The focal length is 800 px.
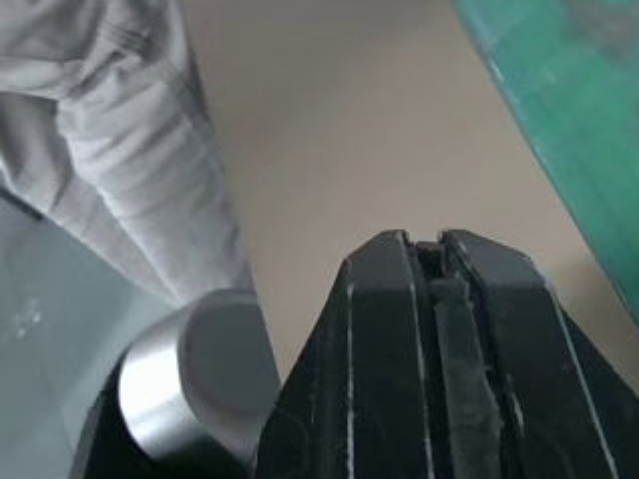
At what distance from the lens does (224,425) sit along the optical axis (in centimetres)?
35.5

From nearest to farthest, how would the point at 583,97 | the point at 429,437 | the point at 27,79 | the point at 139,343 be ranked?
the point at 429,437, the point at 583,97, the point at 139,343, the point at 27,79

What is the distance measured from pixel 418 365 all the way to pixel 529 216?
0.234 feet

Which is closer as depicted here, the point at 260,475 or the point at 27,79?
the point at 260,475

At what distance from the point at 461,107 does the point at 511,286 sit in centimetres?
8.3

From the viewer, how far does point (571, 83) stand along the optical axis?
0.135 meters

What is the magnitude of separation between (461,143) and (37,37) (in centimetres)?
58.5

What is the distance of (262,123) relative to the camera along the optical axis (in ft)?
0.630

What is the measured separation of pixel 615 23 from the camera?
135 mm

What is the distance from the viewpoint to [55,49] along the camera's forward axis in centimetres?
66.0

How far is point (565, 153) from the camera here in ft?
0.427

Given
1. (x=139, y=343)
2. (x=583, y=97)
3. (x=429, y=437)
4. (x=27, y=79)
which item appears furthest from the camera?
(x=27, y=79)

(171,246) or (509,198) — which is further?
(171,246)

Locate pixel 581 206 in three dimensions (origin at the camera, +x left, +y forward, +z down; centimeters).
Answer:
(-4.2, 12.4, -0.5)

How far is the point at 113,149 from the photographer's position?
28.68 inches

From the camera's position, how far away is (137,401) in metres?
0.372

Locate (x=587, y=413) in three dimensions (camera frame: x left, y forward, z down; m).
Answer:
(-0.021, 0.063, 0.014)

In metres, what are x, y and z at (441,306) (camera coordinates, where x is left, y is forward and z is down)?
(-0.011, 0.074, 0.006)

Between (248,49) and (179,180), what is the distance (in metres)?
0.552

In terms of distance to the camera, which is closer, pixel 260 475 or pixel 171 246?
pixel 260 475

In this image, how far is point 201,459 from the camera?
1.175 feet
